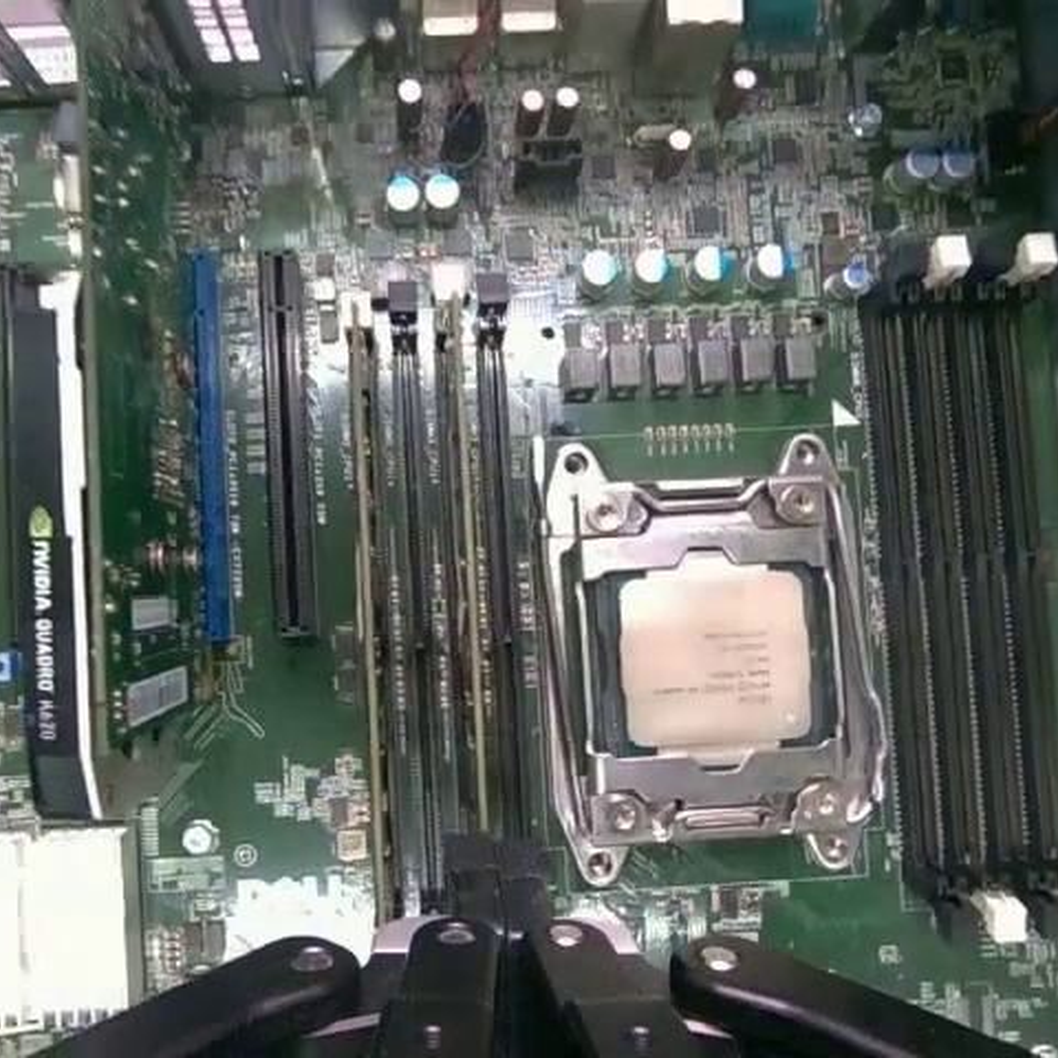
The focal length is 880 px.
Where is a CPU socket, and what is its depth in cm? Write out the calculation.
Pixel: (713, 710)
Edges: (700, 481), (720, 835)
Size in the image = sqrt((720 - 700)^2 + (835 - 481)^2) = 355 px
True size: about 8.2 cm
Depth = focal length * true size / size in the image = 880 * 8.2 / 355 = 20.3 cm
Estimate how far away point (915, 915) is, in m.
0.20
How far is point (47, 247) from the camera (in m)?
0.21
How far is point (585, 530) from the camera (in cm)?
20.4
